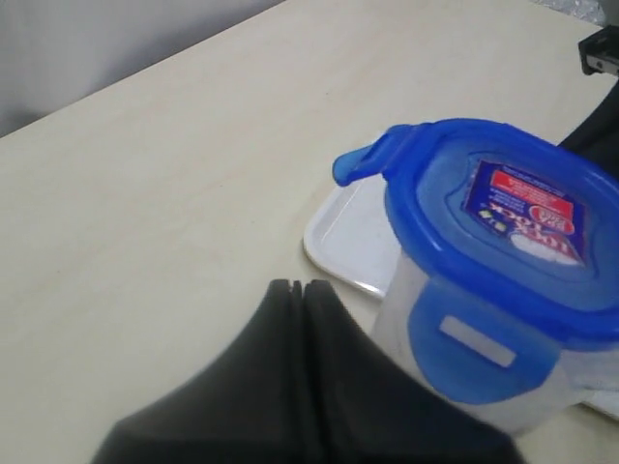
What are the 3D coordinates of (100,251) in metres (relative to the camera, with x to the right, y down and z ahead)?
(-0.143, 0.028, 0.331)

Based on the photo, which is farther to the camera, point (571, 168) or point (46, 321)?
point (46, 321)

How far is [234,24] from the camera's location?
2.089 feet

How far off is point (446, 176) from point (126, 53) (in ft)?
1.411

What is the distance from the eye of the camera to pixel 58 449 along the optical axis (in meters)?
0.240

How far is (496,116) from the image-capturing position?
540 millimetres

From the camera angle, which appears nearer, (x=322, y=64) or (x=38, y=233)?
(x=38, y=233)

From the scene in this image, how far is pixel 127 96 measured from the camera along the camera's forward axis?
0.467 metres

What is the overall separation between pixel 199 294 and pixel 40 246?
4.56 inches

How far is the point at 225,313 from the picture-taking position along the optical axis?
30.9cm

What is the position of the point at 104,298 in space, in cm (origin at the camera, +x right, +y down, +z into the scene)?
(-12.9, 5.6, 30.5)

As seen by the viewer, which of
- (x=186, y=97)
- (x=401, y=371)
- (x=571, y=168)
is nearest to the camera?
(x=401, y=371)

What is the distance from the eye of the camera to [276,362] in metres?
0.077

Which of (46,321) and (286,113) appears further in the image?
(286,113)

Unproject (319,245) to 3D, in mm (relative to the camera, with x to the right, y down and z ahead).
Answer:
(9, 26, 364)

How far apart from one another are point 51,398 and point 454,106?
47.0 cm

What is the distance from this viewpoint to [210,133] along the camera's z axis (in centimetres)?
44.3

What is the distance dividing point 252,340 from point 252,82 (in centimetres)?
46.8

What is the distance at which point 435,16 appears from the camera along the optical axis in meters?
0.734

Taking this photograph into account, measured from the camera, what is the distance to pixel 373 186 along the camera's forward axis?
1.393 ft

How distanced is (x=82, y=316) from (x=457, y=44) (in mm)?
588

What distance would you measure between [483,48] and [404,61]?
14.1 cm

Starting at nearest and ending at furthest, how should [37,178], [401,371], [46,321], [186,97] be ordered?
[401,371] → [46,321] → [37,178] → [186,97]
